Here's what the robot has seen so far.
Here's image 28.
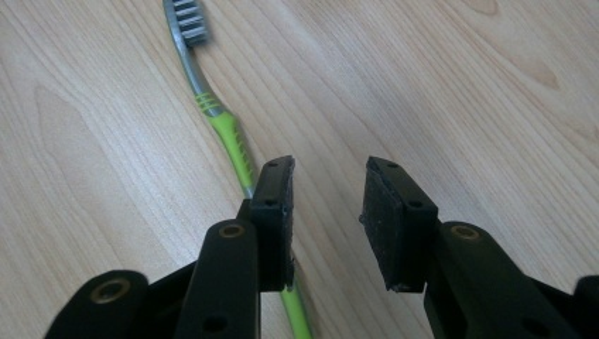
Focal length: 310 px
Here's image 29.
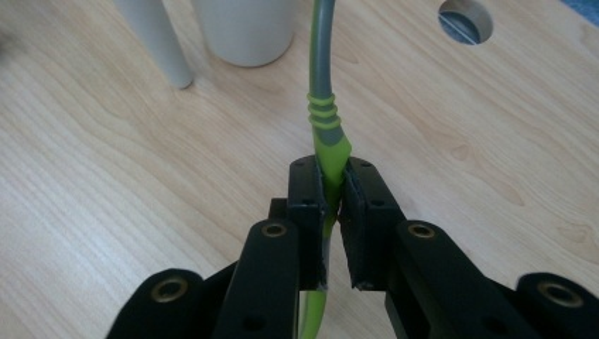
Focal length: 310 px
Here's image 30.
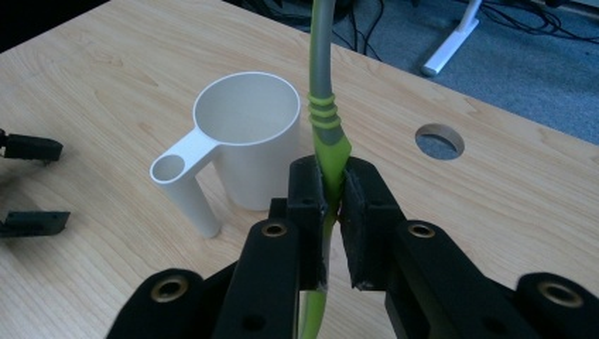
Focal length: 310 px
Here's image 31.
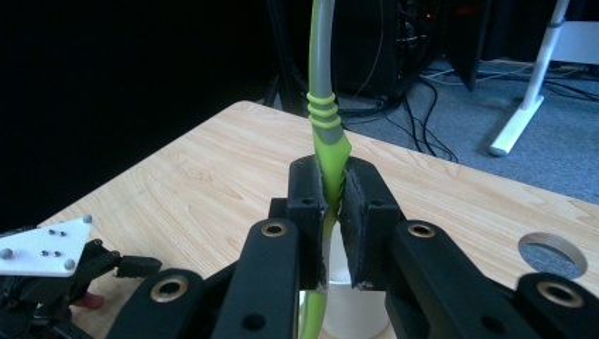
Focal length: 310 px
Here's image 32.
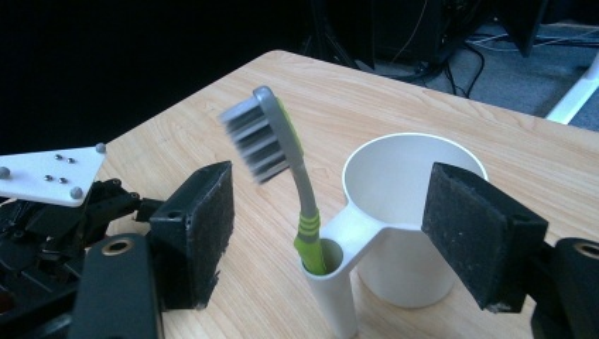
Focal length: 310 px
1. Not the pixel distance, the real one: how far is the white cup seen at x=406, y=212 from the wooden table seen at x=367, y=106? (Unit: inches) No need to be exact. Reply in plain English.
roughly 8in
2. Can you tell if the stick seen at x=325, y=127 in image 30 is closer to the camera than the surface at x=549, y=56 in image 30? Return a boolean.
True
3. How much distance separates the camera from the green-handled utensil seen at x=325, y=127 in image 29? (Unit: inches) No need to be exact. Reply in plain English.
About 4in from the camera.
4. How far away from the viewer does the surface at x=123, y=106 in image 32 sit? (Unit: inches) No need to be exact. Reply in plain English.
The depth is 35in.
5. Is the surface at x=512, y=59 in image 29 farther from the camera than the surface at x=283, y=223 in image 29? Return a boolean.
True
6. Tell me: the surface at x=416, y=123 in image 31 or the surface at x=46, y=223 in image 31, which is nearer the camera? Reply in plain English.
The surface at x=46, y=223 in image 31 is closest.
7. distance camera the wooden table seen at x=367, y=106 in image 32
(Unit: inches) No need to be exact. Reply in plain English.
15in.
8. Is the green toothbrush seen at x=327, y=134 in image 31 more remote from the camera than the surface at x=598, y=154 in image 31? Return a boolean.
False
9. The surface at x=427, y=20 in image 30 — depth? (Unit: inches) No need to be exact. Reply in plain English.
About 57in from the camera.
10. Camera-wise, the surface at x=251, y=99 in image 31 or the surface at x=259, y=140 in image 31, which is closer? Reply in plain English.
The surface at x=259, y=140 in image 31, by the look of it.
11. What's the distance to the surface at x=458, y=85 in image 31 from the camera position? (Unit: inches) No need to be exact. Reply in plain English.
Estimated at 63in.
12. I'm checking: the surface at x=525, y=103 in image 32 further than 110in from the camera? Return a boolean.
False
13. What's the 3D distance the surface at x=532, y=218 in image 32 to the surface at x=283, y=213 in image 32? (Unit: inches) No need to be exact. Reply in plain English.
About 9in.
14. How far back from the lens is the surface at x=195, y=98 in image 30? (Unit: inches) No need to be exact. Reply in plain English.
Around 14in.
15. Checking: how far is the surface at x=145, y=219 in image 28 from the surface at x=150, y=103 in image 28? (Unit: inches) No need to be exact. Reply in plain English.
About 2in.
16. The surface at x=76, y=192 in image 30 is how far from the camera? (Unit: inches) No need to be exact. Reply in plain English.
Approximately 12in.
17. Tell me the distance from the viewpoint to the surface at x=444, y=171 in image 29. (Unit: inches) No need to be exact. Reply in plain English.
It's 9in away.
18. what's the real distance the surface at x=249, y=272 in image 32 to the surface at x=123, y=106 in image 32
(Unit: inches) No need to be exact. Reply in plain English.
Approximately 33in.
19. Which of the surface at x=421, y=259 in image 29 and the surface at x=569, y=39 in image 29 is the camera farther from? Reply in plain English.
The surface at x=569, y=39 in image 29 is deeper.
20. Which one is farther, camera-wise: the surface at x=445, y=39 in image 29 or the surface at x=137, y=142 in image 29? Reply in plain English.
The farther one is the surface at x=445, y=39 in image 29.
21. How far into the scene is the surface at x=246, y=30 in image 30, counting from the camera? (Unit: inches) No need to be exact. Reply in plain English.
About 17in from the camera.
